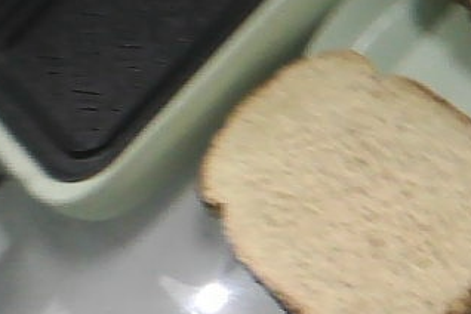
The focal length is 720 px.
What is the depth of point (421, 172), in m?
0.285
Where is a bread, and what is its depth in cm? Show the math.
Location: (375, 209)
Endpoints: (274, 296), (457, 110)
Size in the image = √((457 − 274)² + (296 − 110)²) = 261 px
Actual size ≈ 10.4 cm
Depth = focal length × actual size / size in the image = 720 × 10.4 / 261 = 28.7 cm
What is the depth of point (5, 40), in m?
0.355
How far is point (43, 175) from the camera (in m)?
0.311
